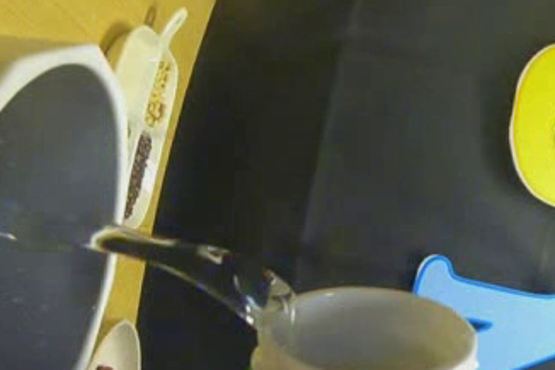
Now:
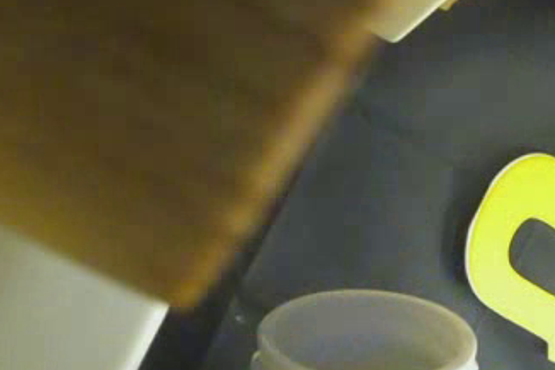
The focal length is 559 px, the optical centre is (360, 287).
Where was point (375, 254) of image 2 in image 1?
[423, 175]
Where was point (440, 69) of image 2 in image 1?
out of view
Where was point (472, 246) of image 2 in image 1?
[517, 147]
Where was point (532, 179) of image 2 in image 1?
out of view
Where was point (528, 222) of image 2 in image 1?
out of view
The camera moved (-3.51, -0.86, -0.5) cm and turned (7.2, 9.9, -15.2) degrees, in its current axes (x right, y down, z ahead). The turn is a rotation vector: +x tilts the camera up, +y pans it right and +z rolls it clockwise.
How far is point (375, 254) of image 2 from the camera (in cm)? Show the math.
In image 1: (423, 175)
Lens distortion: too large to triangulate
Depth ≈ 83.1 cm
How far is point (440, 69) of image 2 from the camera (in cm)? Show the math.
In image 1: out of view, so can't triangulate
Depth ≈ 86.6 cm
